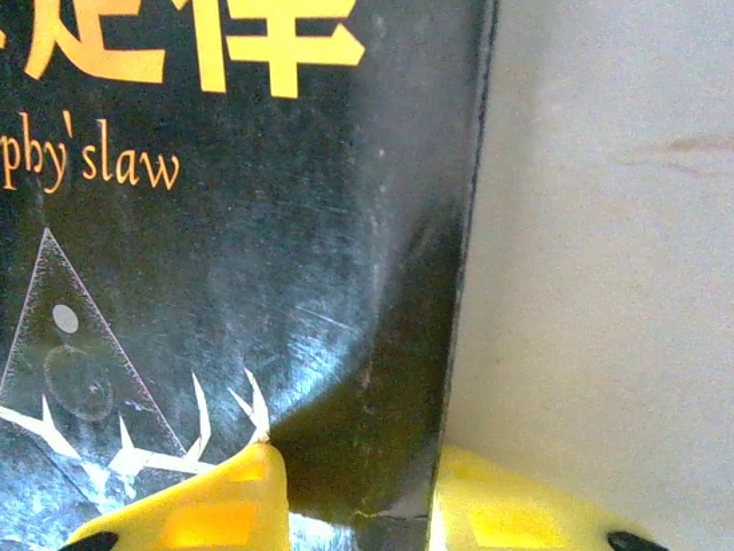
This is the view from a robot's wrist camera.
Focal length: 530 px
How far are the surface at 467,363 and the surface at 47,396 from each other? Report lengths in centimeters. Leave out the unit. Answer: 8.6
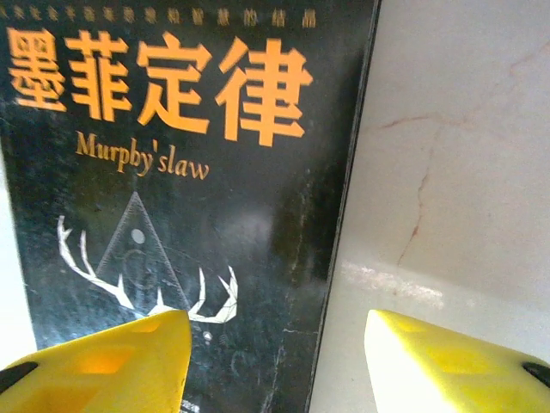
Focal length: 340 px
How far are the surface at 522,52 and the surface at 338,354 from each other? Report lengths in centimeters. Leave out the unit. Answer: 11.1
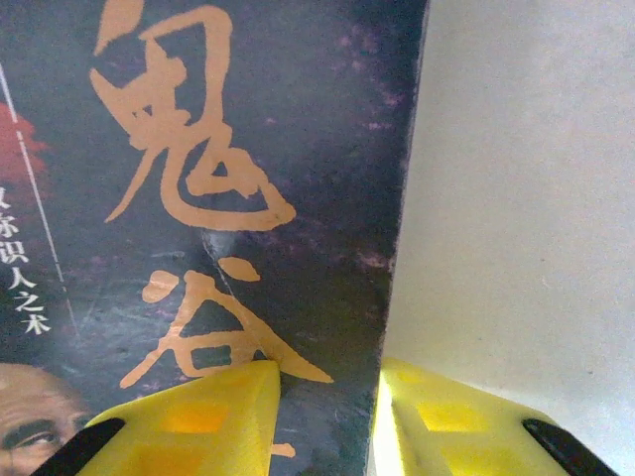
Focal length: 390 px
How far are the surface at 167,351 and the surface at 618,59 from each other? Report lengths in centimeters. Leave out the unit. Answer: 9.7
